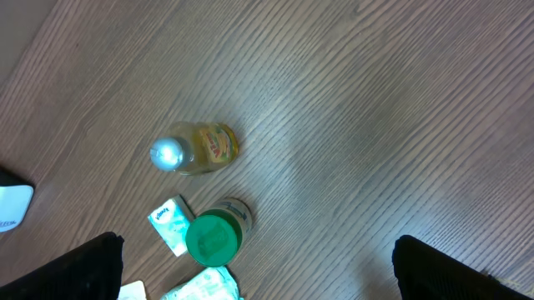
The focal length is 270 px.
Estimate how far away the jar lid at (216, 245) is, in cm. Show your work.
True span ≈ 6.4 cm
Endpoints: (193, 222), (230, 259)
Apparent span = √((230 − 193)² + (259 − 222)²) = 52 px
Depth = focal length × true span / apparent span = 270 × 6.4 / 52 = 33.2 cm
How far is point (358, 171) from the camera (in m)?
0.371
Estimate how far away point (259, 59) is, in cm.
38.3
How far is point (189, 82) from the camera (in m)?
0.402
